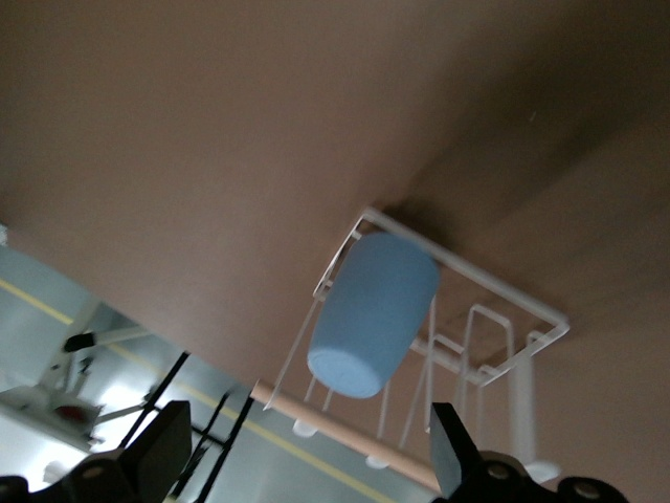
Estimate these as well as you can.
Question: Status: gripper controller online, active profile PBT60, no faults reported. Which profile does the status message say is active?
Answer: PBT60

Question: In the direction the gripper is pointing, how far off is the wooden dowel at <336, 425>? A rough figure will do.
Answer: 0.12 m.

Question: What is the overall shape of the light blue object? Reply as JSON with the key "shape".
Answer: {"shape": "cylinder"}

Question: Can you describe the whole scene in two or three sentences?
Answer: A light blue cup sits in a white wire rack with a light wooden dowel along one side, on a plain brown surface. Black gripper fingers reach in from the bottom edge. At the lower left, beyond the brown surface, there is a shiny grey floor with a yellow line, some black bars and the base of a piece of furniture.

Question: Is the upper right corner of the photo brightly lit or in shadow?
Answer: In shadow

